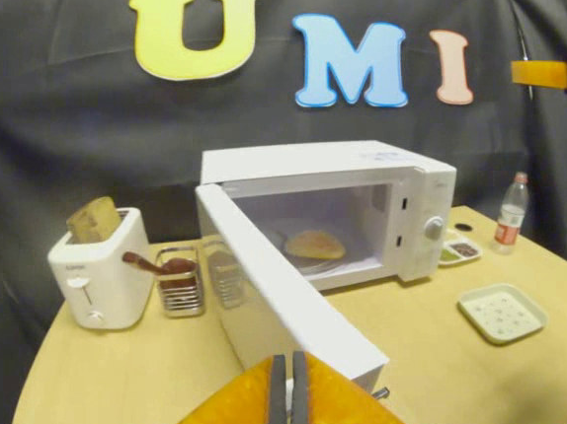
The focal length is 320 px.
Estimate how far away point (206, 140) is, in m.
0.743
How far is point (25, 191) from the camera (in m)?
0.632
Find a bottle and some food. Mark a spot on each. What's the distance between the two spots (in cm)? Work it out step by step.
Bottle: at (518, 191), depth ≈ 61.9 cm
Food: at (315, 246), depth ≈ 65.3 cm
Difference in the image plane ≈ 52.1 cm
Depth difference = 65.3 - 61.9 = 3.4 cm
Total distance = √(difference in the image plane² + depth difference²) = √(52.1² + 3.4²) = 52.2 cm
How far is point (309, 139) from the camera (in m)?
0.834
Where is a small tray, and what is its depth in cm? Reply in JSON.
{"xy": [505, 315], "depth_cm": 47.9}
